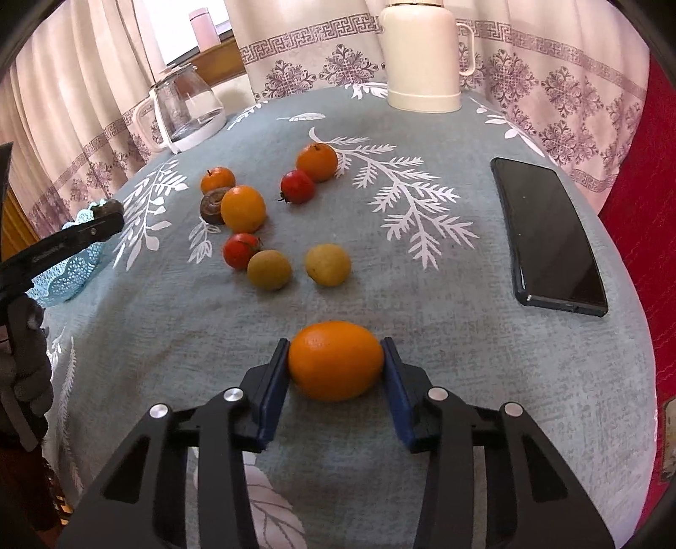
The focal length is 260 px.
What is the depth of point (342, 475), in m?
0.088
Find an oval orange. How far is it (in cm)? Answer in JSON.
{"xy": [336, 359], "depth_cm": 9.6}
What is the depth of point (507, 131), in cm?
24.0
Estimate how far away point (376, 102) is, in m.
0.370
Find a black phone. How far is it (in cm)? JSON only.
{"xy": [547, 237], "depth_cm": 13.7}
